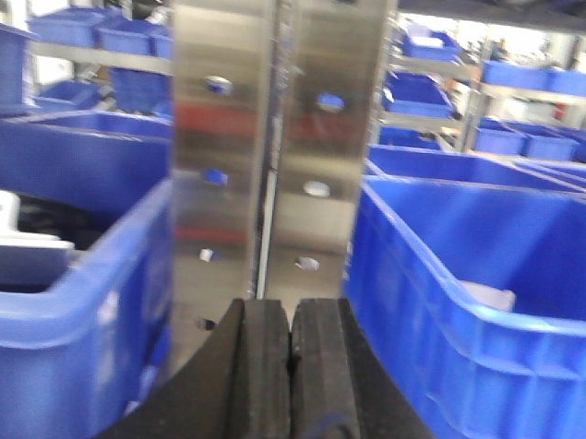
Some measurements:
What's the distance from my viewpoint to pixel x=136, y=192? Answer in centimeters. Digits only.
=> 66.7
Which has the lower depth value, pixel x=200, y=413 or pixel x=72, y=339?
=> pixel x=200, y=413
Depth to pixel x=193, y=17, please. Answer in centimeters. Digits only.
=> 21.0
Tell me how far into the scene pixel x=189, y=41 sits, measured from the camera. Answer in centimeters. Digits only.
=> 21.6
